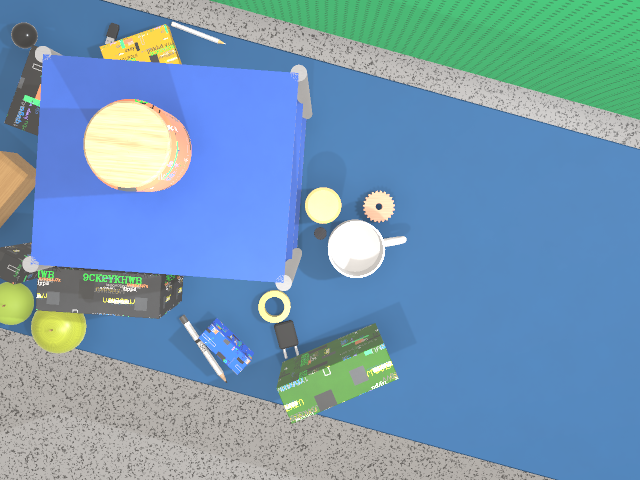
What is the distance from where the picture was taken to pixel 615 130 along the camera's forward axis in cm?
242.1

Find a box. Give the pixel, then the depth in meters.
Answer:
(107,292), 1.337 meters

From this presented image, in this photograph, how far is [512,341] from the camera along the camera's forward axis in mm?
1558

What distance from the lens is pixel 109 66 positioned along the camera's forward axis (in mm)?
1024

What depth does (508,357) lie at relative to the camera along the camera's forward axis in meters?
1.559

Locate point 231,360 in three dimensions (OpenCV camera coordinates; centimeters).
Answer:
(-13.5, 18.3, 148.3)

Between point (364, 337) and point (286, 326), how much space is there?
14.6 cm

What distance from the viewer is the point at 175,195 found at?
103.0cm

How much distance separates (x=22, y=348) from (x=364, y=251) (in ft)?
4.088

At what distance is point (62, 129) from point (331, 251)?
61.1 cm

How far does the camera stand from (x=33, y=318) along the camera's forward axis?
1.501m

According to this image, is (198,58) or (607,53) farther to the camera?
(607,53)

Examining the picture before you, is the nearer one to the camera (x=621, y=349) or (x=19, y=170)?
(x=19, y=170)

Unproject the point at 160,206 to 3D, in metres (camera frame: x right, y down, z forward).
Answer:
(-0.169, -0.035, 1.030)

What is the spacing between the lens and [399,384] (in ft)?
5.124

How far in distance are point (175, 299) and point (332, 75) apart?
0.428 m

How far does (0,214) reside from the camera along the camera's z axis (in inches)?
58.80

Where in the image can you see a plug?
(286, 336)

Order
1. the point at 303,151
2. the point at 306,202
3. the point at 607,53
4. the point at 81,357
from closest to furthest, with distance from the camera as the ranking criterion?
the point at 306,202, the point at 303,151, the point at 607,53, the point at 81,357
